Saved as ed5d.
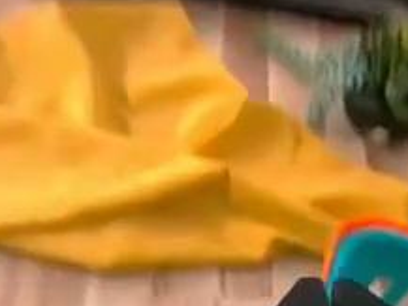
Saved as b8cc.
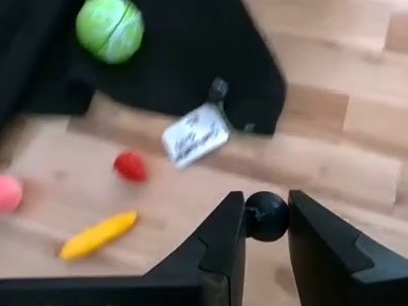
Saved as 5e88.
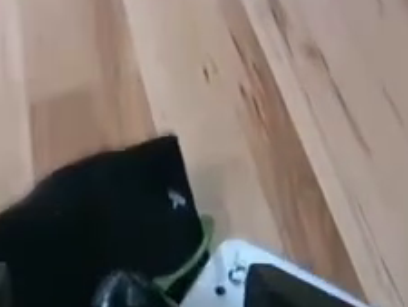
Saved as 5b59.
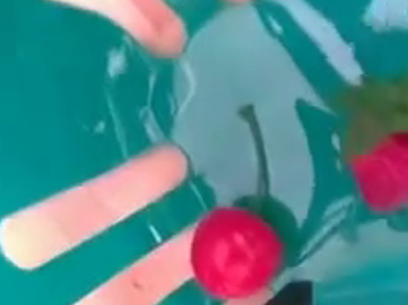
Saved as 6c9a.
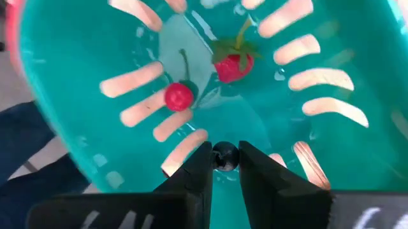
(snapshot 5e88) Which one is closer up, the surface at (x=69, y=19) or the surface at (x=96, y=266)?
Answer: surface at (x=96, y=266)
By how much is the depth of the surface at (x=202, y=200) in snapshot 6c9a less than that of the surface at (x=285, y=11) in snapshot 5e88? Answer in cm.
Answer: 17.6
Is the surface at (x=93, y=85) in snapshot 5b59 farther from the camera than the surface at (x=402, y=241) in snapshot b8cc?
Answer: no
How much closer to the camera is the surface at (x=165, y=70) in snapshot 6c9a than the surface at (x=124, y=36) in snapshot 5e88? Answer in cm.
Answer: 3.8
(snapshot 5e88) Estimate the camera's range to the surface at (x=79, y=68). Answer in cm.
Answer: 22.5
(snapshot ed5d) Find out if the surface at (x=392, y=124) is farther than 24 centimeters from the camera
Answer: yes
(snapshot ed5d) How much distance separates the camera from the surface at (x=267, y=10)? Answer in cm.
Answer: 62.9
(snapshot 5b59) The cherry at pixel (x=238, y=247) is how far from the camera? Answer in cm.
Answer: 18.4
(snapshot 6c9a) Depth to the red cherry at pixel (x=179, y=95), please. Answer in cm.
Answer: 18.2
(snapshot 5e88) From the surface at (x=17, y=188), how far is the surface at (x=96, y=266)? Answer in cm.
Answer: 4.8
